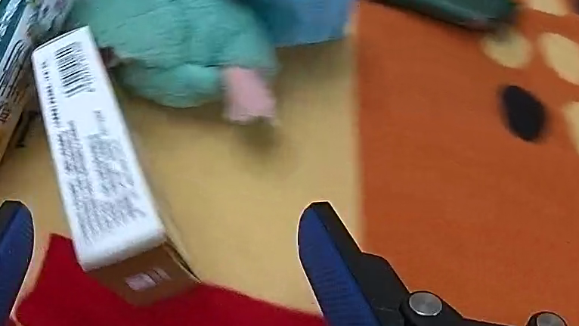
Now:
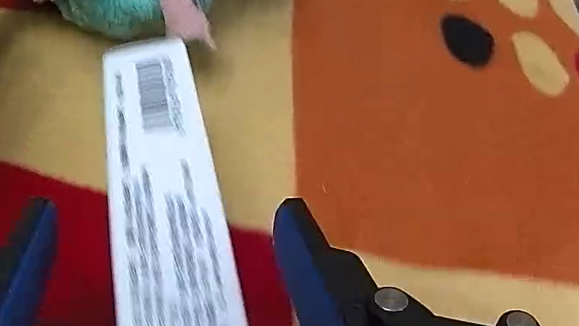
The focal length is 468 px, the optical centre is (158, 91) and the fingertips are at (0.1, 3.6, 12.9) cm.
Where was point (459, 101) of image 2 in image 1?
[516, 177]
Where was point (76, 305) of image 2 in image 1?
out of view
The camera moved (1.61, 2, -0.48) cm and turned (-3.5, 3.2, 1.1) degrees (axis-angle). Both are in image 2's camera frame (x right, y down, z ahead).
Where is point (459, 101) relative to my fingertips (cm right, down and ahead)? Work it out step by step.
In image 1: (516, 177)
Lens distortion: too large to triangulate
Depth by eye: about 16.8 cm
Right of the camera: about 12.7 cm
Down from the camera: about 0.4 cm
From the fingertips = (right, down, depth) - fingertips = (12.7, 0.4, 16.8) - (0.1, 3.6, 12.9) = (12.6, -3.2, 3.9) cm
Would closing now pinch that exact spot? no
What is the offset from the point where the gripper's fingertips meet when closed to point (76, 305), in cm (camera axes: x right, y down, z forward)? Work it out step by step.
In image 1: out of view, so can't triangulate
Depth by eye: about 15.1 cm
Right of the camera: about -2.9 cm
Down from the camera: about 7.6 cm
From the fingertips = (right, down, depth) - fingertips = (-2.9, 7.6, 15.1) - (0.1, 3.6, 12.9) = (-3.0, 4.0, 2.2) cm
Would closing now pinch that exact spot? no
